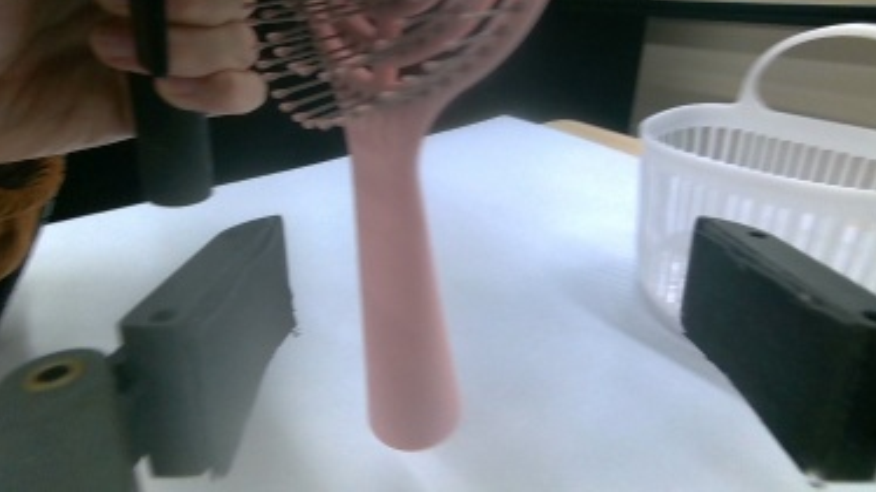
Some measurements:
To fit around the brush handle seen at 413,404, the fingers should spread 2 cm.
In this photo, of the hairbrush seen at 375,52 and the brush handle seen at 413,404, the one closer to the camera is the hairbrush.
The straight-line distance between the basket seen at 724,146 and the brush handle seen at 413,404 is 25 cm.
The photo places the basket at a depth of 30 cm.
